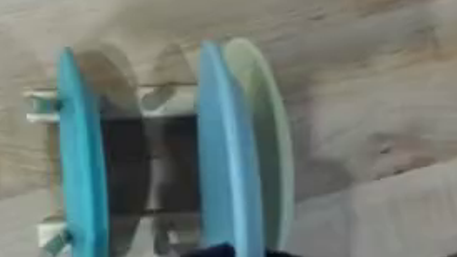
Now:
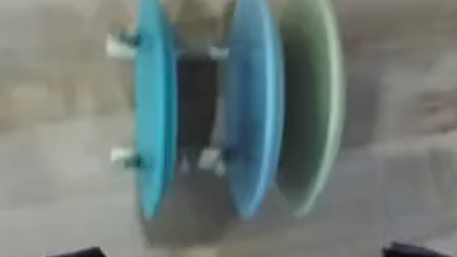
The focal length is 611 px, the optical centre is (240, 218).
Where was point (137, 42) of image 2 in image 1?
[58, 108]
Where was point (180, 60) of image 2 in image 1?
[105, 123]
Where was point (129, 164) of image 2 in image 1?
[63, 240]
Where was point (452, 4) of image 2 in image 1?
[394, 39]
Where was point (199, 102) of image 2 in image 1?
[135, 168]
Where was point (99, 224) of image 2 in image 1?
out of view
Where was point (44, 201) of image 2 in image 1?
out of view
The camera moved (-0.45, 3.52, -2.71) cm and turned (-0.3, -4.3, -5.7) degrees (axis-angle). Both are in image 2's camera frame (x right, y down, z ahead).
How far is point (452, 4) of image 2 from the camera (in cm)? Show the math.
Match in image 1: (394, 39)
Lens distortion: small
Without the rotation = (394, 39) rotated by (0.3, 4.3, 5.7) degrees = (462, 50)
Parallax in y = 50 - 4 = 46 px
Pixels from centre = 50 - 218 = -168 px
Depth = (focal length * move down - pixels from centre * move ahead) / parallax = (611 * 3.52 - (-168) * (-2.71)) / 46 = (2150.72 - 455.28) / 46 = 1695.44 / 46 = 36.9 cm
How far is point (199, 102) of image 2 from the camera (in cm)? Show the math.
Match in image 1: (135, 168)
Lens distortion: small
Without the rotation = (135, 168) rotated by (0.3, 4.3, 5.7) degrees = (187, 157)
Parallax in y = 157 - 102 = 55 px
Pixels from centre = 157 - 218 = -61 px
Depth = (focal length * move down - pixels from centre * move ahead) / parallax = (611 * 3.52 - (-61) * (-2.71)) / 55 = (2150.72 - 165.31) / 55 = 1985.41 / 55 = 36.1 cm
